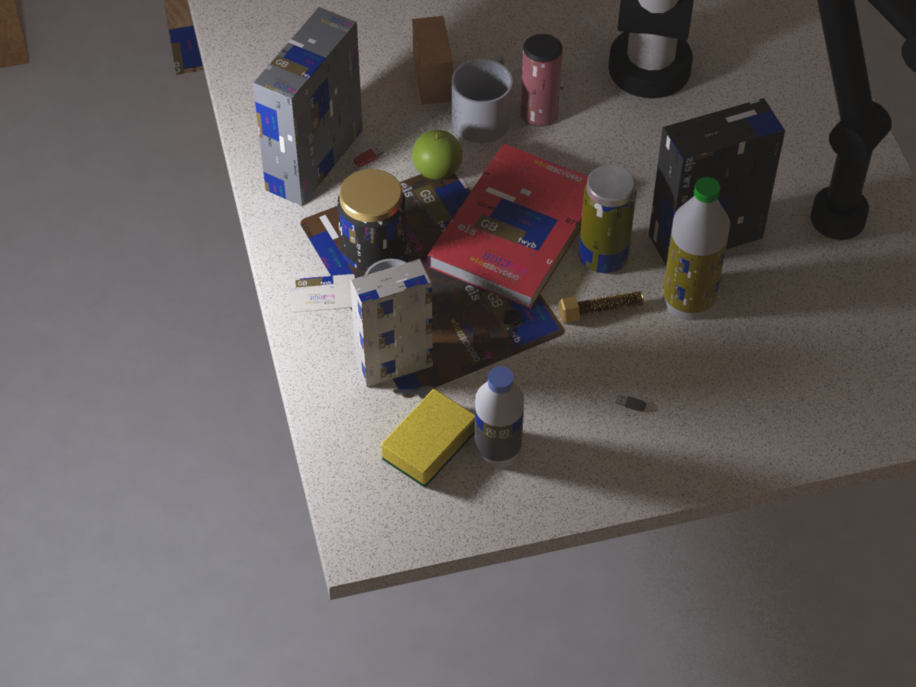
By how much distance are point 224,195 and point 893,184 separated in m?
1.438

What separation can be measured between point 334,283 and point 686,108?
575 millimetres

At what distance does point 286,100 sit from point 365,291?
0.303 meters

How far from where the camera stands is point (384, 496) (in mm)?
2283

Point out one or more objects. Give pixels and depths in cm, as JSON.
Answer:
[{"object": "box", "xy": [309, 105], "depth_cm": 244.2}, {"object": "key", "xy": [511, 320], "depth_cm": 243.6}]

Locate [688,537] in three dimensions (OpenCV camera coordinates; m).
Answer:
(0.381, 0.320, 3.142)

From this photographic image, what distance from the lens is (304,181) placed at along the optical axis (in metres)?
2.525

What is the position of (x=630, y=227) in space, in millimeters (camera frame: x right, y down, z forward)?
(221, -149, 2432)

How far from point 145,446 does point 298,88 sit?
3.404 feet

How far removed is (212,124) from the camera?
368.6cm

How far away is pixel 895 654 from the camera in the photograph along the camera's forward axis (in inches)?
118.72

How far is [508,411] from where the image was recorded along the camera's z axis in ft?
7.287

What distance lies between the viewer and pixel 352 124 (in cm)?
259.3

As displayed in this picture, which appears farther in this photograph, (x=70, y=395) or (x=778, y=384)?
(x=70, y=395)

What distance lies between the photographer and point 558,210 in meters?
2.519

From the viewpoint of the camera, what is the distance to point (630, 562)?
3113 mm

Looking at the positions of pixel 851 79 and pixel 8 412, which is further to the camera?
pixel 8 412
